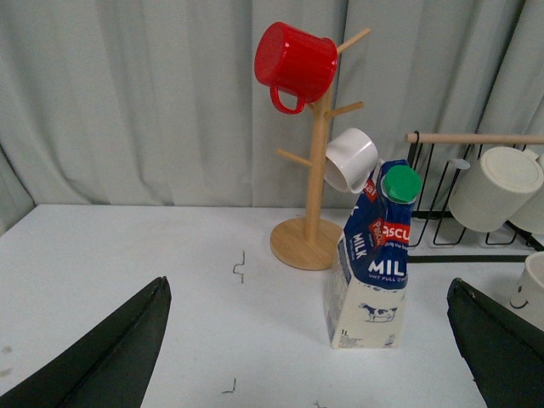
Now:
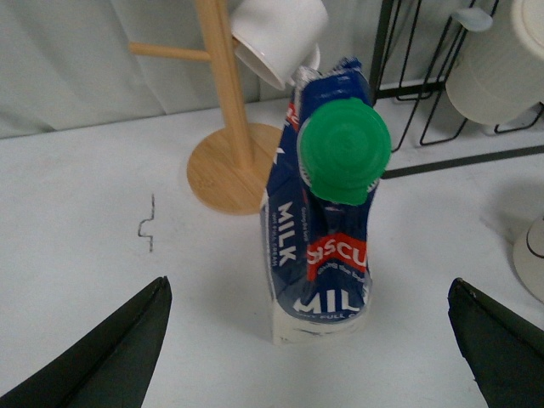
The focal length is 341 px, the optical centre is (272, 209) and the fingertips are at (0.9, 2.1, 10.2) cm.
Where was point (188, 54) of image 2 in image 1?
[302, 160]
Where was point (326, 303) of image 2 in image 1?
[386, 267]
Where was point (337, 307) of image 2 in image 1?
[392, 272]
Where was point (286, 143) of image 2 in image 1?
[361, 203]
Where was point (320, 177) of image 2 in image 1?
[393, 190]
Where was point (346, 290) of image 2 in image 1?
[397, 260]
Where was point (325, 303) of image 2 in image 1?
[386, 268]
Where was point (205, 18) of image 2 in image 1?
[316, 143]
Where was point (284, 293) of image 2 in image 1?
[361, 267]
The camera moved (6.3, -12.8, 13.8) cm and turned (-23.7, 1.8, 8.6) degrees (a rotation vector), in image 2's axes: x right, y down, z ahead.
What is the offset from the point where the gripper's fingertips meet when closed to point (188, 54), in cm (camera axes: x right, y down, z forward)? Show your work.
Same point in image 1: (302, 160)
Lens distortion: small
Corrected for the turn = (302, 160) rotated by (23.7, -1.8, -8.6) degrees = (274, -6)
Parallax in x = 274 - 188 = 86 px
Pixels from centre = 274 - 272 = 2 px
Depth = (focal length * move right - pixels from centre * move ahead) / parallax = (341 * 6.3 - 2 * 13.8) / 86 = (2148.3 - 27.6) / 86 = 2120.7 / 86 = 24.7 cm
Right of the camera = (x - centre x) * depth / focal length = (188 - 272) * 24.7 / 341 = -6.1 cm
Down from the camera = (y - centre y) * depth / focal length = (54 - 209) * 24.7 / 341 = -11.2 cm
From the fingertips = (right, down, depth) - fingertips = (-6.1, -11.2, 24.7) - (0.9, 2.1, 10.2) = (-7.0, -13.3, 14.5) cm
Between the fingers? no
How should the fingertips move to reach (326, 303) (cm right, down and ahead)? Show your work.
Same point in image 1: (386, 267)
Lens distortion: small
Corrected for the turn = (386, 267) rotated by (23.7, -1.8, -8.6) degrees = (374, 107)
Parallax in y = 107 - 303 = -196 px
Pixels from centre = 107 - 209 = -102 px
Depth = (focal length * move down - pixels from centre * move ahead) / parallax = (341 * (-12.8) - (-102) * 13.8) / (-196) = (-4364.8 - (-1407.6)) / (-196) = -2957.2 / (-196) = 15.1 cm
Right of the camera = (x - centre x) * depth / focal length = (326 - 272) * 15.1 / 341 = 2.4 cm
Down from the camera = (y - centre y) * depth / focal length = (303 - 209) * 15.1 / 341 = 4.2 cm
From the fingertips = (right, down, depth) - fingertips = (2.4, 4.2, 15.1) - (0.9, 2.1, 10.2) = (1.5, 2.1, 4.9) cm
Between the fingers? no
